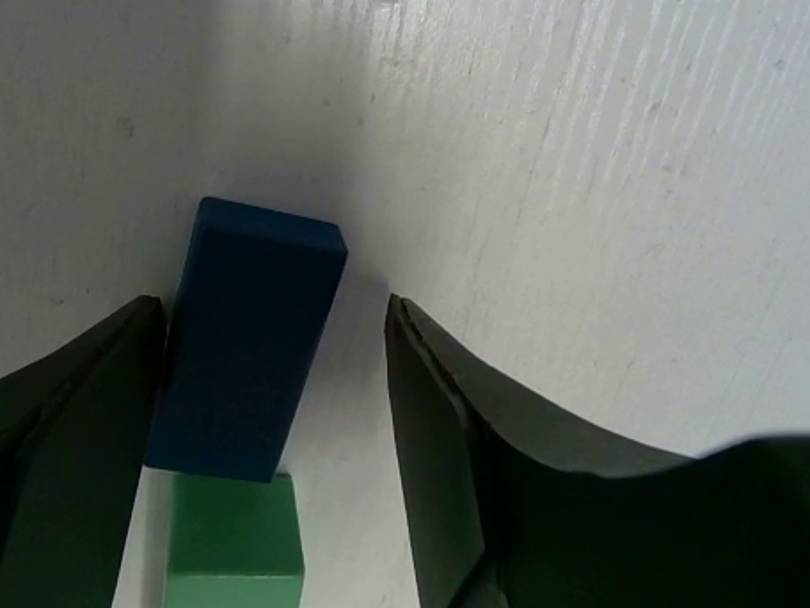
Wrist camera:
(1) If the goal is to get the green block at [233, 592] nearer the photo's vertical midline, should I tap its right or left side?
Solution: left
(2) After rotating the image 180 degrees, would the green block at [233, 592] be shown higher than the blue block at [260, 269]?
Solution: yes
